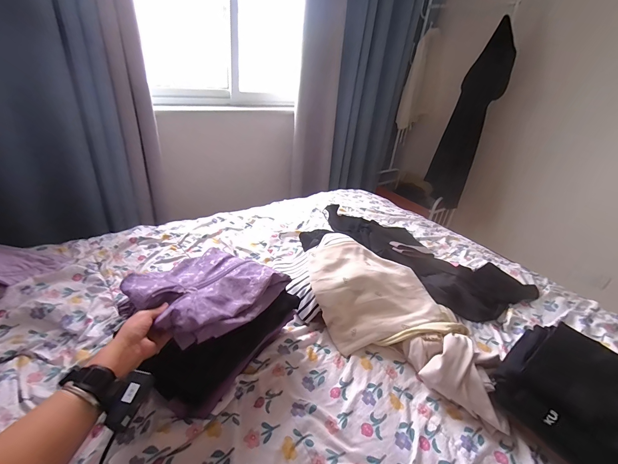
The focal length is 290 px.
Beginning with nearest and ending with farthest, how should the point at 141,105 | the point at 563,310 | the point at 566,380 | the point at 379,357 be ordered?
the point at 566,380 → the point at 379,357 → the point at 563,310 → the point at 141,105

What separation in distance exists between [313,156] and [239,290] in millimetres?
1422

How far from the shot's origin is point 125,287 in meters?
0.570

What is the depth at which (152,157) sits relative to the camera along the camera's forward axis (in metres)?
1.451

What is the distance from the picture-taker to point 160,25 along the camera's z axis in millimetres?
1320

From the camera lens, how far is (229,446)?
532 millimetres

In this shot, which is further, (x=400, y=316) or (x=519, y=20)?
(x=519, y=20)

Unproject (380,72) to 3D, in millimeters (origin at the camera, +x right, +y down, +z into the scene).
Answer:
(468, -1044, 1920)

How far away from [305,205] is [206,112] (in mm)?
766

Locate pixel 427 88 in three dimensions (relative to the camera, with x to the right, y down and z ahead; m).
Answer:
(0.929, -1.124, 2.304)

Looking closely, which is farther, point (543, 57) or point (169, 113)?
point (543, 57)

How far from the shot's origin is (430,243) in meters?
1.215

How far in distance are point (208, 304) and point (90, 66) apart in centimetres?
119.1

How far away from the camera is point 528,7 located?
171.5 centimetres

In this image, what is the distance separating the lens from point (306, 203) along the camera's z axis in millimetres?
1417

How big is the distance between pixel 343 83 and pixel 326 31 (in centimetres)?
28.6

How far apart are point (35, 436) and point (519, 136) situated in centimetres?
258.9

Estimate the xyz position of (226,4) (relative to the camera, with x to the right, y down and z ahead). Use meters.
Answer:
(-0.425, -1.176, 1.516)

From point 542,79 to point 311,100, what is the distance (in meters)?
1.441

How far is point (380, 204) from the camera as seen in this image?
1510mm

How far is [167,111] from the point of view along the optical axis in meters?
1.400

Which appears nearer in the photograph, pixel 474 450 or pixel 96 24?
pixel 474 450

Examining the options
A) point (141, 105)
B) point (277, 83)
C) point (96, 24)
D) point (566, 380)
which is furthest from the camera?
point (277, 83)
